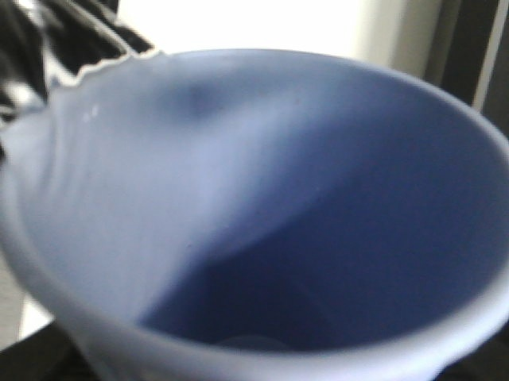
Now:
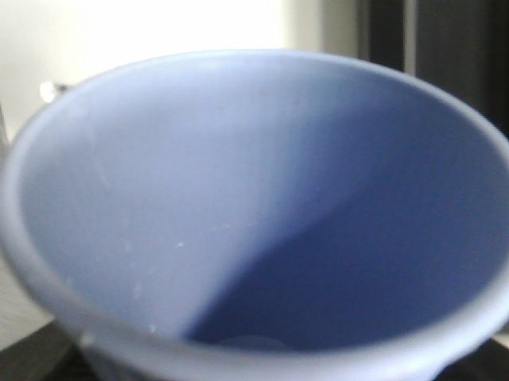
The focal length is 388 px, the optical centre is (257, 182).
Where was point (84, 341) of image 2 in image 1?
on the gripper
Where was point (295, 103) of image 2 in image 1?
moved
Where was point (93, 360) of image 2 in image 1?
on the gripper
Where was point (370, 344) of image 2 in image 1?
on the gripper
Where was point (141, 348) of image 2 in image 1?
on the gripper
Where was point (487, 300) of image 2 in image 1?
on the gripper
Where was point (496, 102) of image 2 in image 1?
out of view
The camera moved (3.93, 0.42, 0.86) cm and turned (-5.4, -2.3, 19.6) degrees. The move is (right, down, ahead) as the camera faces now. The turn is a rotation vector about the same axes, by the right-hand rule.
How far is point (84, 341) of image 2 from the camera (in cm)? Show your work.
Match in image 1: it moves with the camera, so can't triangulate
Estimated depth ≈ 5.1 cm
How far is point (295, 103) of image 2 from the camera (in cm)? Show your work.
Match in image 1: it moved, so can't triangulate
Estimated depth ≈ 10.2 cm
